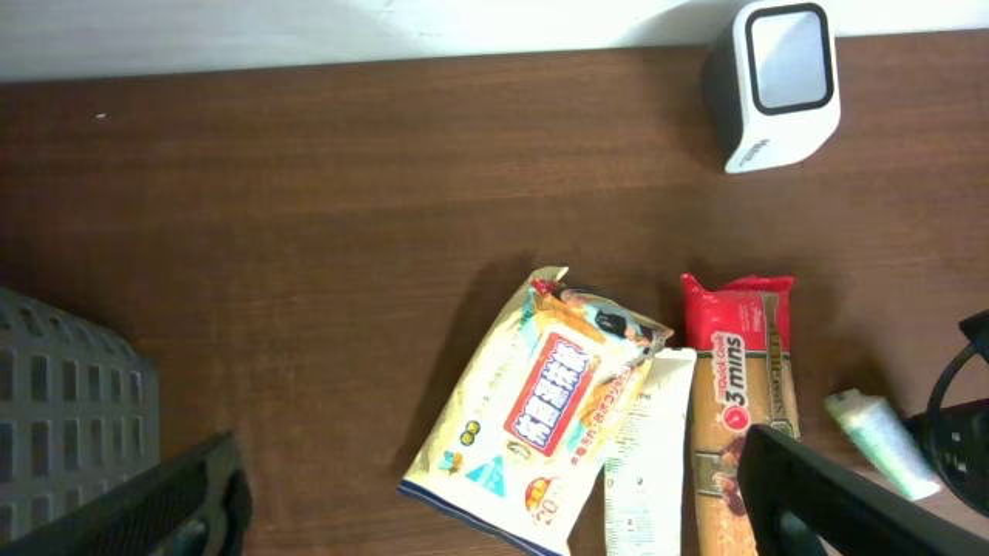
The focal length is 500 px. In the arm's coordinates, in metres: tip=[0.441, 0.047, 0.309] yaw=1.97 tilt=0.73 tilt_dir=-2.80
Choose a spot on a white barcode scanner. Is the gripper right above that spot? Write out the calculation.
White barcode scanner: at (770, 68)
Where the gripper would land: (476, 427)
Error right in the image ~ 0.237 m
Error up in the image ~ 0.285 m
Image right, in the arm's axes = (cos(yaw), sin(yaw)) = (cos(1.97), sin(1.97)) = (-0.389, 0.921)
Image up, in the arm's axes = (-sin(yaw), cos(yaw)) = (-0.921, -0.389)
Move = error right * image right + error up * image up = 0.237 * (-0.389, 0.921) + 0.285 * (-0.921, -0.389) = (-0.355, 0.107) m
Goal = tip + move = (0.441, 0.047) + (-0.355, 0.107) = (0.086, 0.154) m
Distance to move = sqrt((-0.355)**2 + 0.107**2) = 0.371 m
Lined up (within 0.02 m)? 0.371 >= 0.02, so no
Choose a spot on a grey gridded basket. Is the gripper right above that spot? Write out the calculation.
Grey gridded basket: at (81, 442)
Where the gripper would land: (476, 427)
Error right in the image ~ -0.236 m
Error up in the image ~ -0.009 m
Image right, in the arm's axes = (cos(yaw), sin(yaw)) = (cos(1.97), sin(1.97)) = (-0.389, 0.921)
Image up, in the arm's axes = (-sin(yaw), cos(yaw)) = (-0.921, -0.389)
Move = error right * image right + error up * image up = -0.236 * (-0.389, 0.921) + (-0.009) * (-0.921, -0.389) = (0.100, -0.214) m
Goal = tip + move = (0.441, 0.047) + (0.100, -0.214) = (0.541, -0.167) m
Distance to move = sqrt(0.100**2 + (-0.214)**2) = 0.236 m
Lined up (within 0.02 m)? 0.236 >= 0.02, so no
